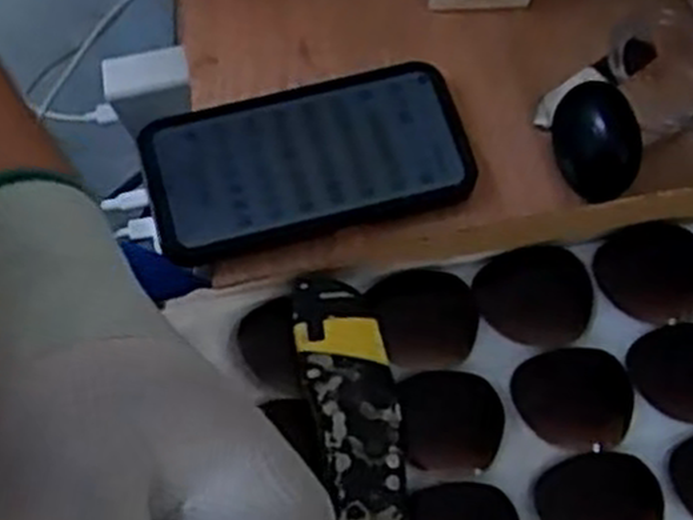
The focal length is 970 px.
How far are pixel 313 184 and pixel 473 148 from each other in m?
0.088

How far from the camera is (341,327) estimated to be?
432mm

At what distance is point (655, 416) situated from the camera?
0.448 metres

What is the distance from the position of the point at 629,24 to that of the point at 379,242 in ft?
0.644

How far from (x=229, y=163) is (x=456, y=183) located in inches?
4.61

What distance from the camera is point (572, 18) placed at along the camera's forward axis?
0.569 meters

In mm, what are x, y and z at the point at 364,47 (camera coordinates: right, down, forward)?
(9, -119, 559)

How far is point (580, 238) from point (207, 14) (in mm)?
245

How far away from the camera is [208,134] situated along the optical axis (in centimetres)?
51.1

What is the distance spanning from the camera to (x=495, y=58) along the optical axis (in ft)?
1.821

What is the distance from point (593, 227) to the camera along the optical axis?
47.1 centimetres

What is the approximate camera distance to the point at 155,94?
1.950 ft

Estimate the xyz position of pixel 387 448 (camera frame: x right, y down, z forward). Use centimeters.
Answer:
(1.7, 8.1, 41.3)

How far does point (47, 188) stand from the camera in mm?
240

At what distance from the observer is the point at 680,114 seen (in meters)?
0.540

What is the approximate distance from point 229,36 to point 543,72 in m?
0.174

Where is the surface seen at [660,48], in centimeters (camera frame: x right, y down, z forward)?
(17.3, -11.6, 55.9)
